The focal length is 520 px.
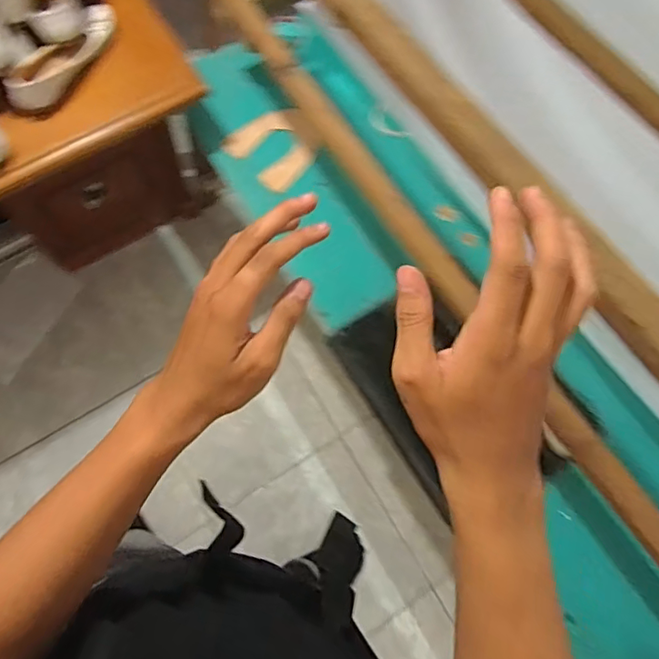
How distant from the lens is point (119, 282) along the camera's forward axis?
1490 millimetres

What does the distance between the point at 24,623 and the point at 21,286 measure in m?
1.29

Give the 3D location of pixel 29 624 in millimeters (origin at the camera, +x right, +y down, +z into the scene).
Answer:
(-191, 180, 342)

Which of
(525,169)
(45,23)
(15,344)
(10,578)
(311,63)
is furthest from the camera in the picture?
(15,344)

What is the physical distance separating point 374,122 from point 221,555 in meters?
0.83

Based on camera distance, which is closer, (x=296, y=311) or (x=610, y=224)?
(x=296, y=311)

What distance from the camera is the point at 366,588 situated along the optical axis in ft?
4.55

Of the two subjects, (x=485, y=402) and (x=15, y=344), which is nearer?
(x=485, y=402)

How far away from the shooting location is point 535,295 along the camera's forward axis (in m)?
0.31

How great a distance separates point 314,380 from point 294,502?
0.999 feet

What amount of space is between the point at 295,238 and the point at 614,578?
0.78 m

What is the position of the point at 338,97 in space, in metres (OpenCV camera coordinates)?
(0.016, -0.492, 1.034)

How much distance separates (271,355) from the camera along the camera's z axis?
0.35 m

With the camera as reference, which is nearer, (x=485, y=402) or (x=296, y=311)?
(x=485, y=402)

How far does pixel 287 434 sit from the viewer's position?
1.45 m

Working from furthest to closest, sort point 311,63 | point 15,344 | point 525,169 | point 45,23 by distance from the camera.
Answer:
point 15,344, point 311,63, point 45,23, point 525,169

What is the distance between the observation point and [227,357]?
13.46 inches

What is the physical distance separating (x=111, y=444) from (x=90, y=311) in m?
1.24

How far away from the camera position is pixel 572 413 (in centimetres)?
73.4

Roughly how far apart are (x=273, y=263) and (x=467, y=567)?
0.697 ft

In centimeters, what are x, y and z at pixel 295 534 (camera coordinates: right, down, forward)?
(-10.0, 48.2, 139.7)

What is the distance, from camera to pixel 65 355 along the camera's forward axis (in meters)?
1.47

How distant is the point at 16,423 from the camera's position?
4.715ft
